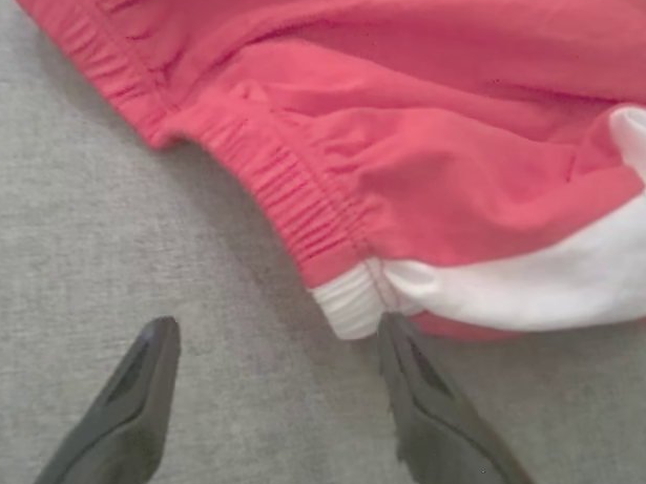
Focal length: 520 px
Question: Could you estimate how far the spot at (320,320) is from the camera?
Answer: 14.5 cm

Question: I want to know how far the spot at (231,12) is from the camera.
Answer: 17.0 cm

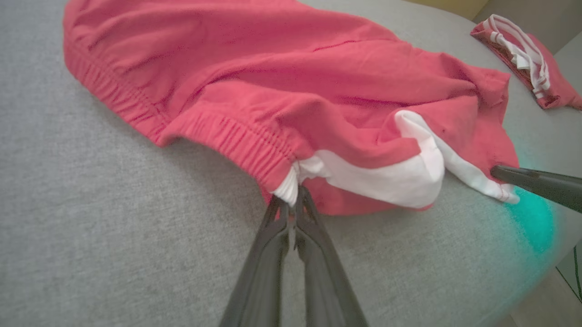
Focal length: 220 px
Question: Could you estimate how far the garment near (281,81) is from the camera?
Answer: 14.4 cm

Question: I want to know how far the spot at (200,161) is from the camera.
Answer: 12.8 cm

